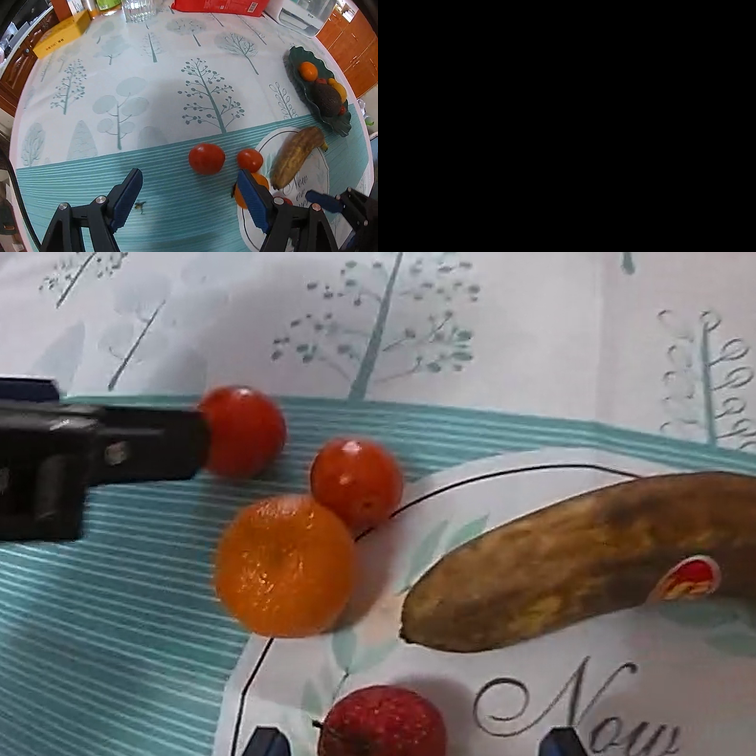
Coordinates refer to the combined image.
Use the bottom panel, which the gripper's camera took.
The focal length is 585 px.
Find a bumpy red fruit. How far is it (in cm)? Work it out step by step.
Position in the image: (380, 747)
Opposite edges: (315, 748), (448, 748)
Size in pixels = 448 - 315 = 133 px
Physical size ≈ 3.2 cm
Depth = focal length × physical size / size in pixels = 585 × 3.2 / 133 = 14.1 cm
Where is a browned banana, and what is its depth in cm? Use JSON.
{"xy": [652, 559], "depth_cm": 13.5}
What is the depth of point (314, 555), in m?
0.15
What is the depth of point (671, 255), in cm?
21.4
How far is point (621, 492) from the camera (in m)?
0.14
